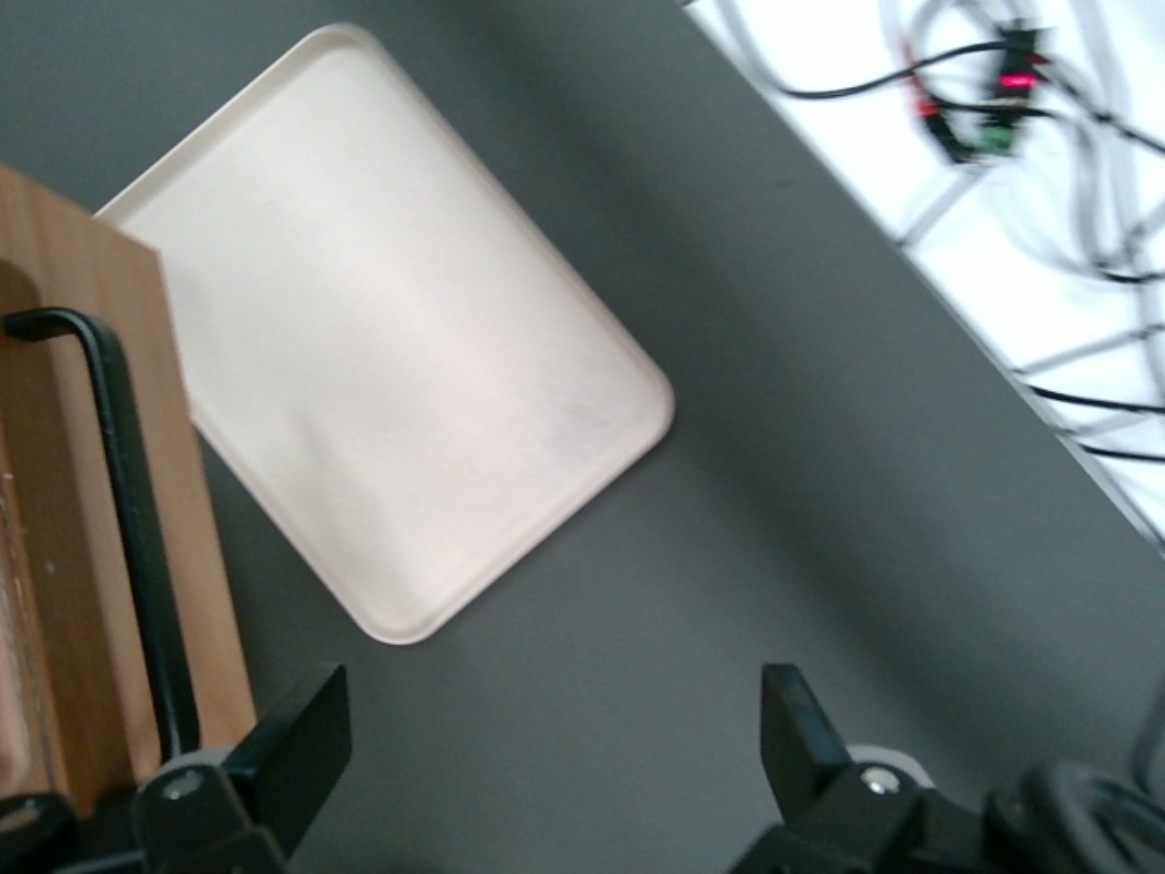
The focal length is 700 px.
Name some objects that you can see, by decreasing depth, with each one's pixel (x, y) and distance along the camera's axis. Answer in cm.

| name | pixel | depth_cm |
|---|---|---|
| white rectangular tray | [388, 354] | 50.8 |
| wooden box | [77, 716] | 21.7 |

